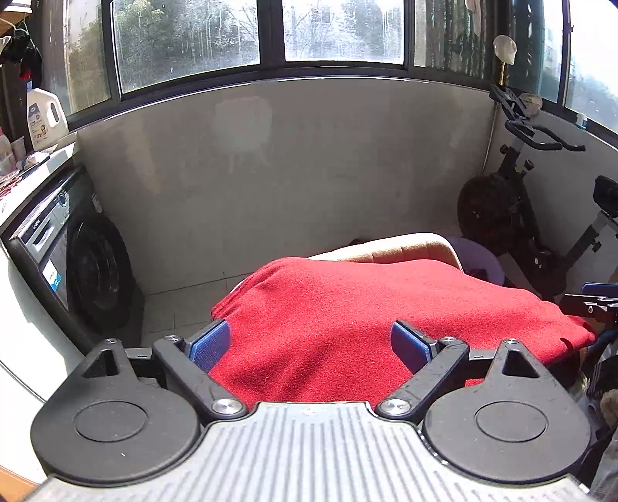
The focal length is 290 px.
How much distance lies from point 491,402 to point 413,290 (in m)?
0.22

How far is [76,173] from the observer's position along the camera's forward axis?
3.052ft

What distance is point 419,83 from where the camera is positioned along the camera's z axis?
3.864ft

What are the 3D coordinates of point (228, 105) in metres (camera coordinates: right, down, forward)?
(-0.356, -0.660, 1.098)

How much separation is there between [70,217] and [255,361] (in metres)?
1.11

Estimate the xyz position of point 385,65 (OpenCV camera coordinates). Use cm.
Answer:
(38.2, -98.3, 120.8)

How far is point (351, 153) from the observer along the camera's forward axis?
136.1 cm

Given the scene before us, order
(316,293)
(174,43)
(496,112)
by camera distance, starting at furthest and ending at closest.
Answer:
(496,112), (174,43), (316,293)

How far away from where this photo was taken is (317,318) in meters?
0.23

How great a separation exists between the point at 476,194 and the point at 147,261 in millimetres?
1798

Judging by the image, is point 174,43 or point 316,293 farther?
point 174,43

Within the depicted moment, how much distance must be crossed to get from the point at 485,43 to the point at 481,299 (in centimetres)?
190.5

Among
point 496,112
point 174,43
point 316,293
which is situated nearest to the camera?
point 316,293

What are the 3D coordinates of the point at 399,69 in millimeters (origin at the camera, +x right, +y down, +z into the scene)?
(460, -975, 1217)

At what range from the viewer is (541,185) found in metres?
1.08

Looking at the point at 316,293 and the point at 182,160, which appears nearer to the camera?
the point at 316,293

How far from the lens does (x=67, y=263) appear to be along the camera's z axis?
0.77m

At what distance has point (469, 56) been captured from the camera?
1.24 metres

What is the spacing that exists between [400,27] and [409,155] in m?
0.73

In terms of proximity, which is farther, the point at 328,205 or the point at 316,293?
the point at 328,205

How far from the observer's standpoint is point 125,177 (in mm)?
1129

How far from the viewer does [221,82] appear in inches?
43.73

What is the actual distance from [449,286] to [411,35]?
149.0cm
